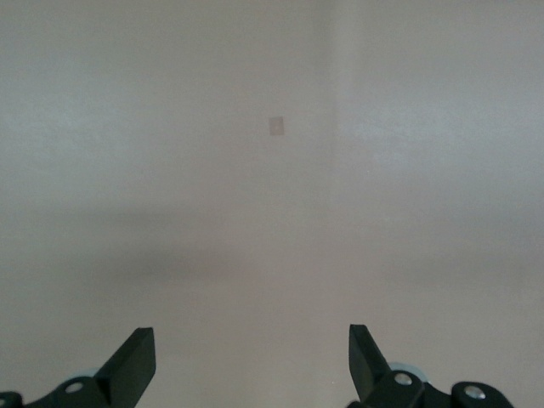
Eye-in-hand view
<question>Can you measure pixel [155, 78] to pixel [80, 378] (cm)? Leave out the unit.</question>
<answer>50.8</answer>
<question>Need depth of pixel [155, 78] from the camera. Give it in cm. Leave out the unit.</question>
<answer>52.6</answer>
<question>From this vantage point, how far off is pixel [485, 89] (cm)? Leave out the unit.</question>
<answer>54.0</answer>
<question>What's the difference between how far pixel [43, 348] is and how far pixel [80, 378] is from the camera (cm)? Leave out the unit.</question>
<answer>47.5</answer>
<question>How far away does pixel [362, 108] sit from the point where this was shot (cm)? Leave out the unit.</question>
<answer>54.0</answer>
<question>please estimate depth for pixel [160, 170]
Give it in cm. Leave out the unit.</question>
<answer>54.6</answer>
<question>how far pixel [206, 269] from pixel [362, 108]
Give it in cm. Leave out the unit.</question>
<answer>37.9</answer>
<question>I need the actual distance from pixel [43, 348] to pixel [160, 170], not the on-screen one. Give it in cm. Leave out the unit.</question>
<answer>38.8</answer>
